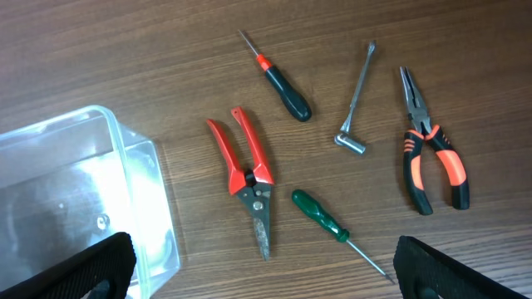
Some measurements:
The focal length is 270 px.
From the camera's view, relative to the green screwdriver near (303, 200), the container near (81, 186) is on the left.
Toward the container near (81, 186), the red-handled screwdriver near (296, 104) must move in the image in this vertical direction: down.
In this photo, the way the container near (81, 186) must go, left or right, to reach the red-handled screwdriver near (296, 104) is right.
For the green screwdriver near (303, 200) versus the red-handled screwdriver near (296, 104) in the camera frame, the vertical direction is down.
